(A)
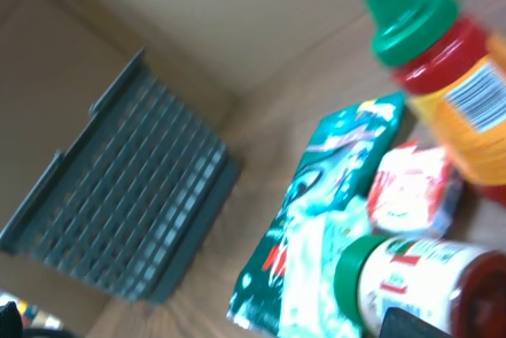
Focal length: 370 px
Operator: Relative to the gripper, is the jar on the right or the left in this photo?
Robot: right
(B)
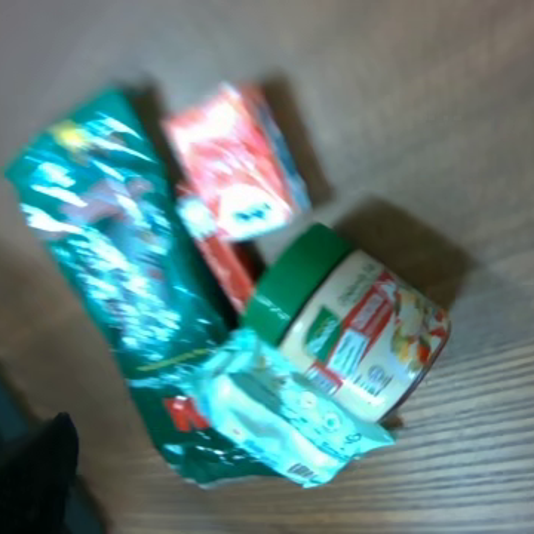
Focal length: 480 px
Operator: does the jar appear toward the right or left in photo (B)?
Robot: right
